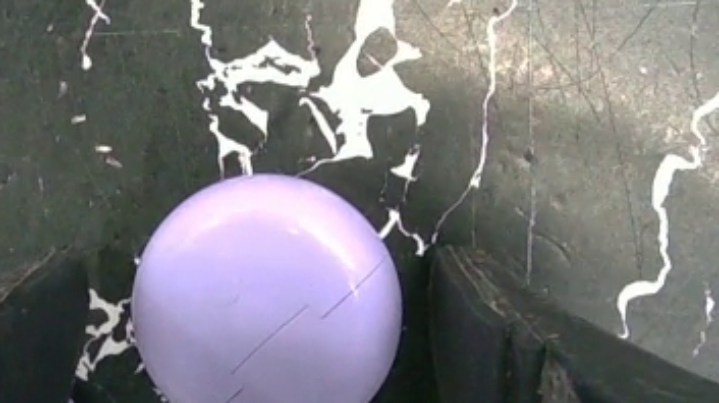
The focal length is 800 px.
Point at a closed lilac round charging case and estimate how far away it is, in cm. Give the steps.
Position in the image: (267, 310)
Edges: (131, 311), (402, 311)
Size in the image = 402 − 131 = 271 px
Physical size ≈ 4.9 cm
Depth = focal length × physical size / size in the image = 800 × 4.9 / 271 = 14.5 cm
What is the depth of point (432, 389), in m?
0.156
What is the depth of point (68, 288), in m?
0.135
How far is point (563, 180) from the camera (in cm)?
15.0
